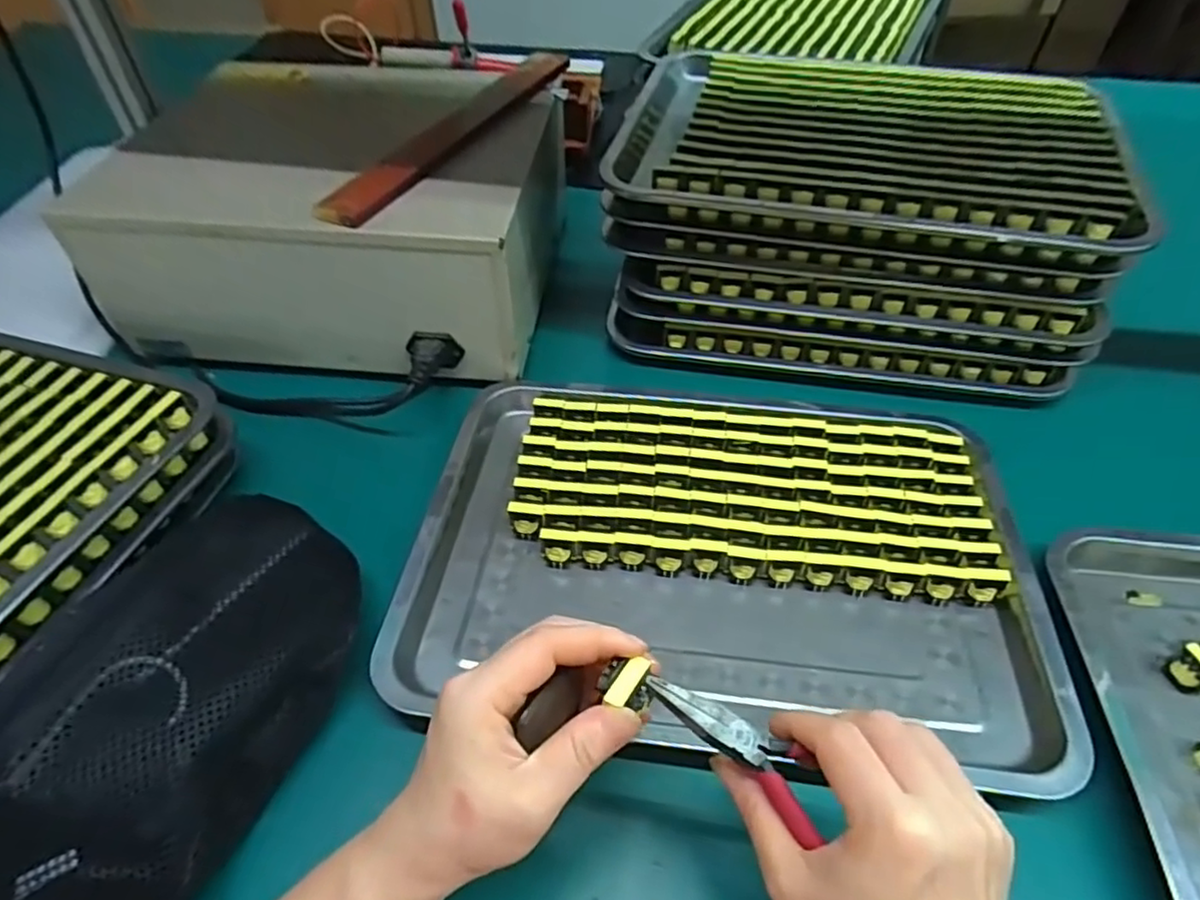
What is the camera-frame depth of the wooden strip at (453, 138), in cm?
54.2
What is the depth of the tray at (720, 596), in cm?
43.7
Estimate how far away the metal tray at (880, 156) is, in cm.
56.2
